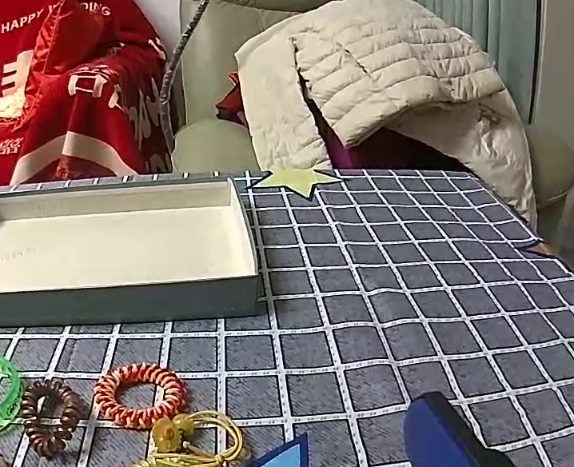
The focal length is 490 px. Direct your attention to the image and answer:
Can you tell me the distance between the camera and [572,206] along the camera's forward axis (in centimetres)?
162.8

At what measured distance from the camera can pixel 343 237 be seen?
49.5 cm

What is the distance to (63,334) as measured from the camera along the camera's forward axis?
0.336m

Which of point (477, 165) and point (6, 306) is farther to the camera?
point (477, 165)

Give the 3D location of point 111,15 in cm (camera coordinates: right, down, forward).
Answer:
(-59.1, -78.6, 154.8)

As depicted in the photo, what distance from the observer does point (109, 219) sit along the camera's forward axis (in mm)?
509

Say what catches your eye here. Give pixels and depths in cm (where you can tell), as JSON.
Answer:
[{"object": "shallow grey-green box", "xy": [81, 304], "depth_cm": 33.8}, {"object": "brown coil tie", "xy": [49, 415]}, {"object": "checked tablecloth", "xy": [408, 321], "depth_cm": 37.3}, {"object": "orange coil tie", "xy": [140, 394]}]

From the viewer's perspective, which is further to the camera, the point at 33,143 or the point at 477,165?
the point at 33,143

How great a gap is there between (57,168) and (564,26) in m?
1.480

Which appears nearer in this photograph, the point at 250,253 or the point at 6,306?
the point at 6,306

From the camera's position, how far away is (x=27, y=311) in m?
0.332

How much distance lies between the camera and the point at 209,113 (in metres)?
1.222

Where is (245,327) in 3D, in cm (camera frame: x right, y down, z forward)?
(-3.0, 6.9, 35.9)

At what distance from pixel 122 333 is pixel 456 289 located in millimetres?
283

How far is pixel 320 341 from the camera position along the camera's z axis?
0.350 meters

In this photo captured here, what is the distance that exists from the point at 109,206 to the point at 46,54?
86.6cm

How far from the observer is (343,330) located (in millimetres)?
360

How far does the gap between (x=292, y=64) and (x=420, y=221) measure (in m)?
0.491
